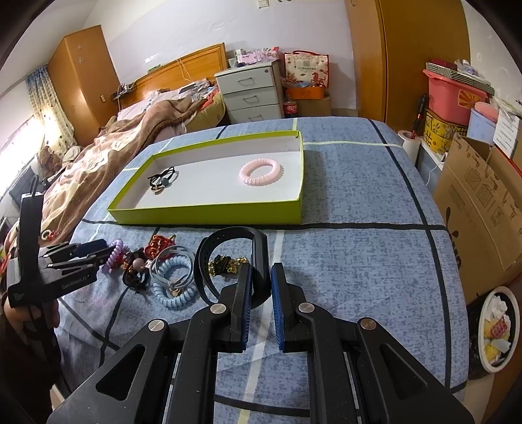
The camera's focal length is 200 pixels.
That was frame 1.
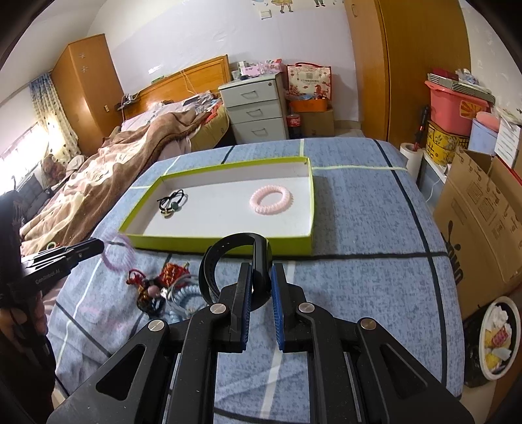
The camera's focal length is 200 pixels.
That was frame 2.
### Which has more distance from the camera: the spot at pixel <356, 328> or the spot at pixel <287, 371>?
The spot at pixel <287, 371>.

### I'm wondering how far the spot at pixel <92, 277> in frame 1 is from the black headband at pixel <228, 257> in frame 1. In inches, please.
About 6.0 in.

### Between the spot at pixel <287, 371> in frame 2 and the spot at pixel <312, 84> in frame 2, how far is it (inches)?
About 64.7 in.

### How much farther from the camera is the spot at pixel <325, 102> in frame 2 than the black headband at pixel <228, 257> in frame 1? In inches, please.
44.4 in.

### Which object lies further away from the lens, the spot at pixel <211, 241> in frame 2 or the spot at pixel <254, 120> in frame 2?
The spot at pixel <254, 120> in frame 2.

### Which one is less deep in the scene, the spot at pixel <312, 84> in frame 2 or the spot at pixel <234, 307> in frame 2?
The spot at pixel <234, 307> in frame 2.

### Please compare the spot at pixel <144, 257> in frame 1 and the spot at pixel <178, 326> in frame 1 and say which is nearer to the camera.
The spot at pixel <178, 326> in frame 1.

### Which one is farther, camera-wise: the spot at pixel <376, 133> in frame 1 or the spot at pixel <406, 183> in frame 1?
The spot at pixel <376, 133> in frame 1.

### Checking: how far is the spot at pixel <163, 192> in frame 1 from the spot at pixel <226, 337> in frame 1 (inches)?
About 10.8 in.

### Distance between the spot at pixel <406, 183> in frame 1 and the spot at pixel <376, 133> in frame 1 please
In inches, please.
About 5.6 in.

